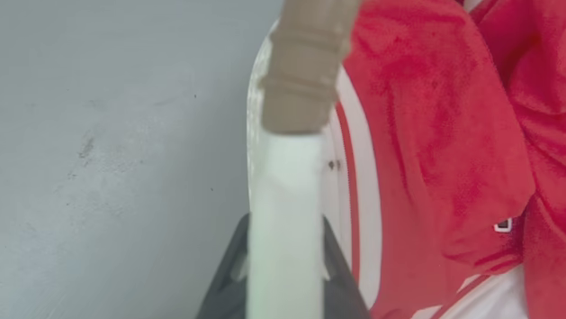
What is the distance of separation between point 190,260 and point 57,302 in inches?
5.01

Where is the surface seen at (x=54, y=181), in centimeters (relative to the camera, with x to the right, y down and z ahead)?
(-20.8, 2.0, 40.4)

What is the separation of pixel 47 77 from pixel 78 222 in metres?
0.14

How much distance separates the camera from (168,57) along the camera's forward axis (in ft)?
1.38

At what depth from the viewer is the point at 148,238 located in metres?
0.42

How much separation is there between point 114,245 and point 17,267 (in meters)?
0.09

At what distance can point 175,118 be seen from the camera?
42.2 cm

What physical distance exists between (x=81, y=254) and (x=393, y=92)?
0.33m

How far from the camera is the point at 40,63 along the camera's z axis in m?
0.41

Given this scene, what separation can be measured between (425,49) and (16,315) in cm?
41.5

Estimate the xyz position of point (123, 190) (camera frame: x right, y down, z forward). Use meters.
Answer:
(-0.149, 0.029, 0.415)

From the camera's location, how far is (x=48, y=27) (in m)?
0.41

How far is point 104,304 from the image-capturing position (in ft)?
1.36

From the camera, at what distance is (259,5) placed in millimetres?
425

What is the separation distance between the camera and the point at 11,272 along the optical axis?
15.64 inches

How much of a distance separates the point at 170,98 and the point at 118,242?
145 millimetres

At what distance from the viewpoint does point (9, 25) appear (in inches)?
16.05

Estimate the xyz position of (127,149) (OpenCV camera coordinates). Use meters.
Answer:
(-0.145, -0.009, 0.416)
